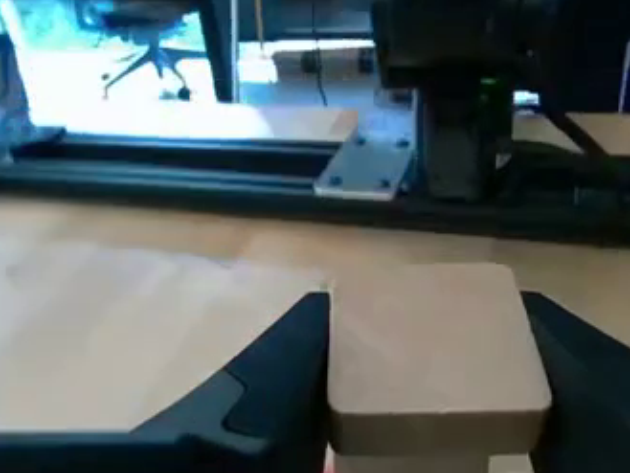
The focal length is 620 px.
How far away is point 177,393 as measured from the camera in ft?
0.92

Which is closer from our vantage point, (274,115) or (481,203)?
(481,203)

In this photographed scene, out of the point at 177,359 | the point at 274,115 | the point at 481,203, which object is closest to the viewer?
the point at 177,359

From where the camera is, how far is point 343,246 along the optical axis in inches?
14.24

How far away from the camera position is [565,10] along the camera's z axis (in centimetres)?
59.2

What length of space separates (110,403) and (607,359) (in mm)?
248

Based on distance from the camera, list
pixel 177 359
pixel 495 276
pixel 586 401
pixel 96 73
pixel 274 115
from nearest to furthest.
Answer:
1. pixel 586 401
2. pixel 495 276
3. pixel 177 359
4. pixel 274 115
5. pixel 96 73

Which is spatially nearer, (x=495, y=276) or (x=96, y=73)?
(x=495, y=276)

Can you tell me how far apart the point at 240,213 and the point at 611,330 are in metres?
0.23

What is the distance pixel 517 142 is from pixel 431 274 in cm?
31.0

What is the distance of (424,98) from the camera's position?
329 mm

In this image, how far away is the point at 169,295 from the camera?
13.41 inches

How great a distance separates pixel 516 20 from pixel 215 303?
0.675 feet

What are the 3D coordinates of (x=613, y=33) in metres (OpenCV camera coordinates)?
(0.292, -0.199, 0.583)

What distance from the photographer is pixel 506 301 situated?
0.10 meters

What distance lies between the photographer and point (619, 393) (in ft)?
0.22

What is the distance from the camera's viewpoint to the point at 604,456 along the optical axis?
2.75 inches

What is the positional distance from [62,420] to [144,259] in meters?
0.12

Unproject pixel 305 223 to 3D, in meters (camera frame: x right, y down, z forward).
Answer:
(-0.005, -0.009, 0.386)

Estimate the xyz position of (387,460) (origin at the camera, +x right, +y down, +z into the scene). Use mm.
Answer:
(10, 31, 87)

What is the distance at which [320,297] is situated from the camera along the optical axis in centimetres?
10.2

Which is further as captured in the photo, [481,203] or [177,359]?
[481,203]

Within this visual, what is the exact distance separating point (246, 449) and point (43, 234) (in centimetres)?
39.4
